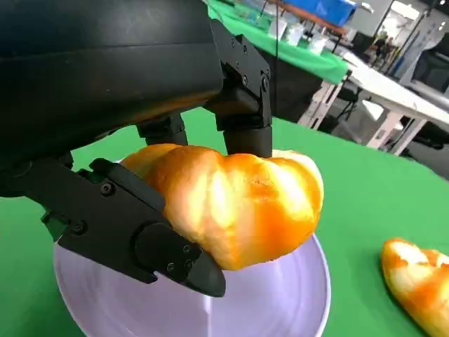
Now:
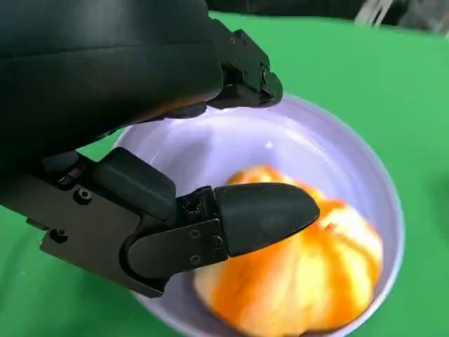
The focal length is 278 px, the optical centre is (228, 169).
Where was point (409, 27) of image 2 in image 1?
[340, 136]
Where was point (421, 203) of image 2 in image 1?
[346, 270]
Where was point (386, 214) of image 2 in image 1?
[317, 273]
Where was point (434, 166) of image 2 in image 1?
[356, 241]
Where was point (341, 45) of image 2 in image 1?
[285, 138]
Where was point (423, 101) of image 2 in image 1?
[347, 189]
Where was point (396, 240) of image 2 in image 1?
[325, 295]
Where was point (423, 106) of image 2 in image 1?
[347, 193]
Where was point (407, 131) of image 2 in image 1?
[335, 211]
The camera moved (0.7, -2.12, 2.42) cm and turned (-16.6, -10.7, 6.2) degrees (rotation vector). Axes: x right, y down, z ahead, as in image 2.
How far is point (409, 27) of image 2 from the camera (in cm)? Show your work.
In image 1: (340, 136)
Lens distortion: small
With the camera's turn undone = (340, 136) rotated by (16.6, 10.7, -6.2) degrees = (411, 22)
Parallax in y = 22 − 27 = -5 px, too small to triangulate
Depth ≈ 193.0 cm
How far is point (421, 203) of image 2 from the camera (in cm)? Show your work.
In image 1: (346, 270)
Lens distortion: small
With the camera's turn undone = (346, 270) rotated by (16.6, 10.7, -6.2) degrees = (411, 175)
Parallax in y = 175 − 203 = -28 px
Pixels from centre = 175 − 169 = 6 px
Depth = (focal length × move down − pixels from centre × move ahead) / parallax = (278 × (-2.12) − 6 × 2.42) / (-28) = (-589.36 − 14.52) / (-28) = -603.88 / (-28) = 21.6 cm
